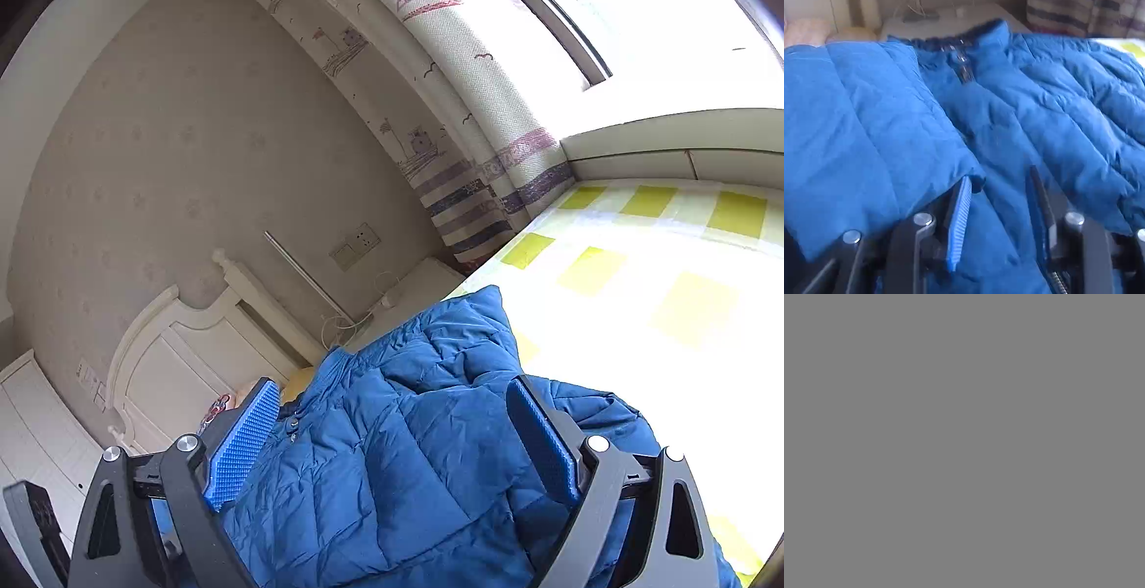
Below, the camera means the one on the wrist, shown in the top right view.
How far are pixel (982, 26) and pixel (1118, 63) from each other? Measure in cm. The distance is about 22.5 cm.
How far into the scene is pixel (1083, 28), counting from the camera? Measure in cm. The depth is 69.2 cm.
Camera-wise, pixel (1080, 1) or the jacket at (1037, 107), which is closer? The nearer one is the jacket at (1037, 107).
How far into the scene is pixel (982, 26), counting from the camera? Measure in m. Depth: 0.364 m.
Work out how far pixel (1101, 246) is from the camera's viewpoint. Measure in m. About 0.060 m.
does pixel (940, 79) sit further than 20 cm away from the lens Yep.
